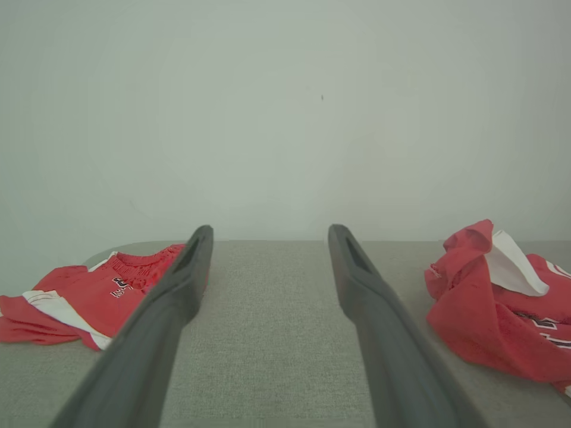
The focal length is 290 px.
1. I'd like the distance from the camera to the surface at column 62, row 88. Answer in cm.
54 centimeters or so.
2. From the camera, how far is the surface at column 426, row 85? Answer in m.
0.59 meters or so.
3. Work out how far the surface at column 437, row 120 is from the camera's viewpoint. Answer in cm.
That's 61 centimeters.
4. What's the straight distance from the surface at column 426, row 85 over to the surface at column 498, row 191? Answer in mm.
About 298 millimeters apart.
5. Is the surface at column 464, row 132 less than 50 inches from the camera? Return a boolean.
True
